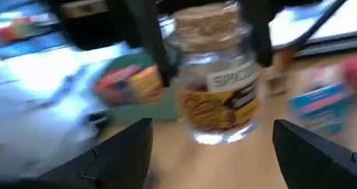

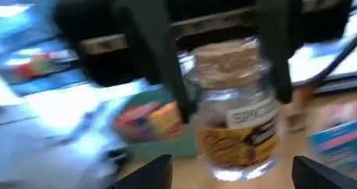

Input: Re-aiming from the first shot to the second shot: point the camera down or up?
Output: up
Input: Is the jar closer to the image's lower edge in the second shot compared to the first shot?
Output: yes
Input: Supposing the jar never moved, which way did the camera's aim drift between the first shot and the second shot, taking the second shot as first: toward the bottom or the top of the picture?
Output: the bottom
